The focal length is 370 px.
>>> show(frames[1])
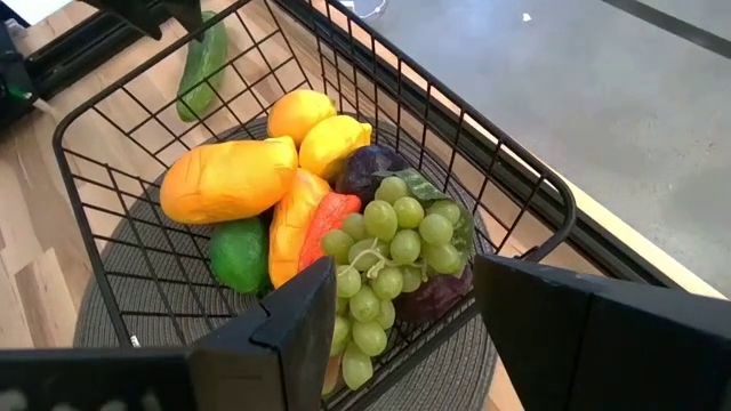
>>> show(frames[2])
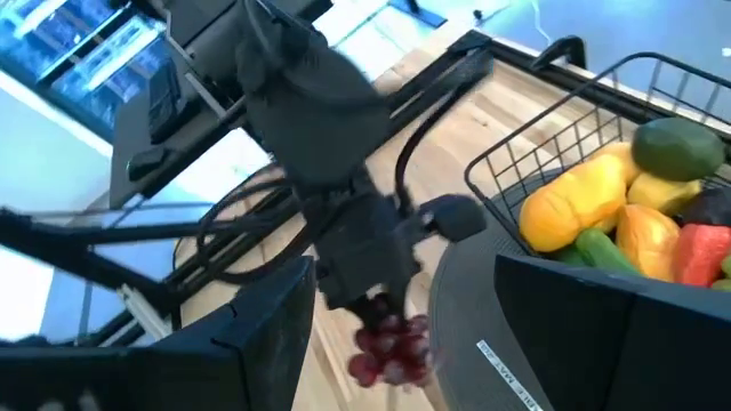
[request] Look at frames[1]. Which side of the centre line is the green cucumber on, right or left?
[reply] Left.
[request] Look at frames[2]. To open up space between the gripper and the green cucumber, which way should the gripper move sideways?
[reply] Left.
